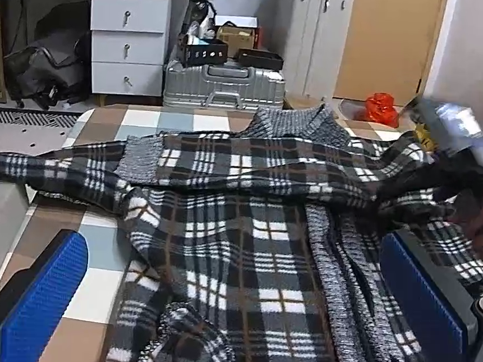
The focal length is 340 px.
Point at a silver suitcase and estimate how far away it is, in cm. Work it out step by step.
Position in the image: (225, 87)
Endpoints: (165, 82), (284, 89)
Apparent size = √((284 - 165)² + (89 - 82)²) = 119 px
True size ≈ 46.4 cm
Depth = focal length · true size / apparent size = 340 · 46.4 / 119 = 132.6 cm
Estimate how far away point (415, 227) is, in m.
0.40
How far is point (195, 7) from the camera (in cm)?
158.7
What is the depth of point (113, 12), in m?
1.36
